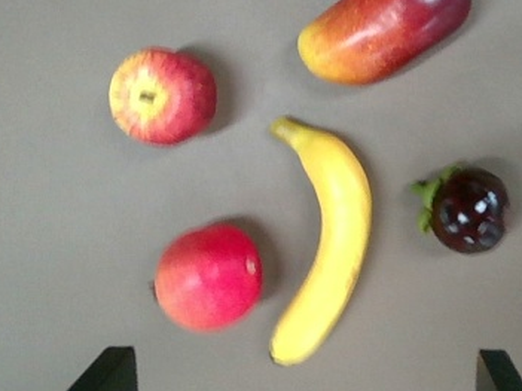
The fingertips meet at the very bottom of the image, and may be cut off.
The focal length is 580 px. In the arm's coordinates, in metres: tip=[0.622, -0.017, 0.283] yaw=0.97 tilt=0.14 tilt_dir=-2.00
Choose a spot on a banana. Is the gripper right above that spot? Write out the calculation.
Banana: at (327, 240)
Going straight down, the gripper lands at: (381, 199)
Offset right in the picture ~ -0.036 m
Offset up in the picture ~ -0.023 m
Picture right, in the arm's axes = (cos(yaw), sin(yaw)) = (cos(0.97), sin(0.97)) = (0.565, 0.825)
Picture up, in the arm's axes = (-sin(yaw), cos(yaw)) = (-0.825, 0.565)
Move = offset right * picture right + offset up * picture up = -0.036 * (0.565, 0.825) + (-0.023) * (-0.825, 0.565) = (-0.001, -0.043) m
Goal = tip + move = (0.622, -0.017) + (-0.001, -0.043) = (0.621, -0.060) m
Length of the move = sqrt((-0.001)**2 + (-0.043)**2) = 0.043 m
Lined up (within 0.02 m)? 0.043 >= 0.02, so no
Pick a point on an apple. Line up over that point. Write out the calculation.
Apple: at (162, 95)
Going straight down, the gripper lands at: (381, 199)
Offset right in the picture ~ -0.143 m
Offset up in the picture ~ 0.083 m
Picture right, in the arm's axes = (cos(yaw), sin(yaw)) = (cos(0.97), sin(0.97)) = (0.565, 0.825)
Picture up, in the arm's axes = (-sin(yaw), cos(yaw)) = (-0.825, 0.565)
Move = offset right * picture right + offset up * picture up = -0.143 * (0.565, 0.825) + 0.083 * (-0.825, 0.565) = (-0.149, -0.071) m
Goal = tip + move = (0.622, -0.017) + (-0.149, -0.071) = (0.473, -0.088) m
Length of the move = sqrt((-0.149)**2 + (-0.071)**2) = 0.165 m
Already lined up (within 0.02 m)? 0.165 >= 0.02, so no
